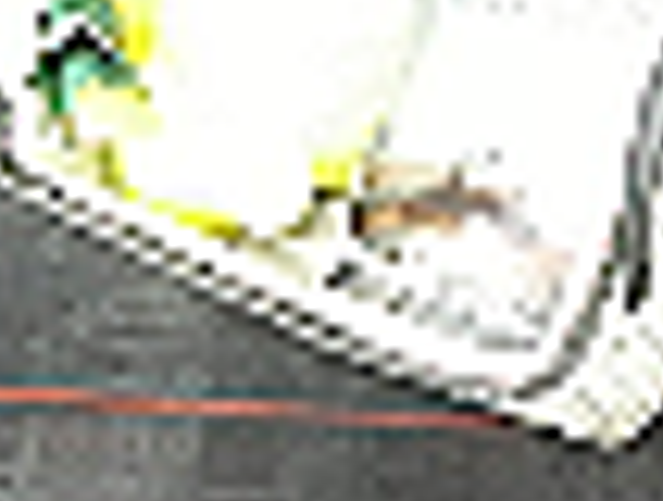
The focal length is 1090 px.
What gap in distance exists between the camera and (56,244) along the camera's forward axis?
2.805 ft

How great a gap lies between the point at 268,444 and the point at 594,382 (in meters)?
0.279

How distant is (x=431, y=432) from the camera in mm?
683

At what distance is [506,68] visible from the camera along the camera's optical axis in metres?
0.614

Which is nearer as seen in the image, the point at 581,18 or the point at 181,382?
the point at 581,18

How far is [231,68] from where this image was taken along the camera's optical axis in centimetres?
58.4

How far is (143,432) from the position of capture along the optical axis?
778 mm

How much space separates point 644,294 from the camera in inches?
20.35

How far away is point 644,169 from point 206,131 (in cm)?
25.1

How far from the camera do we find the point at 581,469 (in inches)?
25.07

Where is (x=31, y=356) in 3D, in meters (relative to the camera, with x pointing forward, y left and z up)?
(0.840, 0.232, -0.083)

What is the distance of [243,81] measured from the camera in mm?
585

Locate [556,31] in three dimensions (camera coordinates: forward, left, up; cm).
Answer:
(59.8, -12.1, 11.7)

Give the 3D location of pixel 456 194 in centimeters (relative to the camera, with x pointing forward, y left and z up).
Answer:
(62.7, -7.1, 3.1)

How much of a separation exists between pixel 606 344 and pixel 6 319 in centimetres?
51.7

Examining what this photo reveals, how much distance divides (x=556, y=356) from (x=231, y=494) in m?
0.330

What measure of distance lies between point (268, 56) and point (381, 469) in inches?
10.79

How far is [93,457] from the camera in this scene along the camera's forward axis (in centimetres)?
79.3

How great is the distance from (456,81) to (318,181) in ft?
0.322
